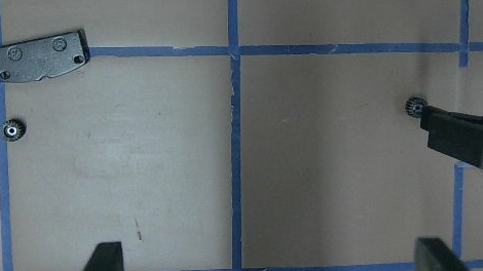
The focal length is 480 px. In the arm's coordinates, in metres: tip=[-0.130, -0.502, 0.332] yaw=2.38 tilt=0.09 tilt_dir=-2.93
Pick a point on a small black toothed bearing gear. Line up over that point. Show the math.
Small black toothed bearing gear: at (14, 127)
Going straight down, the gripper lands at: (226, 121)
Offset right in the image: about -0.215 m
Offset up in the image: about 0.001 m
Image right, in the arm's axes = (cos(yaw), sin(yaw)) = (cos(2.38), sin(2.38)) = (-0.724, 0.690)
Image up, in the arm's axes = (-sin(yaw), cos(yaw)) = (-0.690, -0.724)
Move = offset right * image right + offset up * image up = -0.215 * (-0.724, 0.690) + 0.001 * (-0.690, -0.724) = (0.155, -0.149) m
Target = tip + move = (-0.130, -0.502) + (0.155, -0.149) = (0.025, -0.651) m
Distance to move = sqrt(0.155^2 + (-0.149)^2) = 0.215 m
Lined up before moving (within 0.02 m)? 0.215 >= 0.02, so no
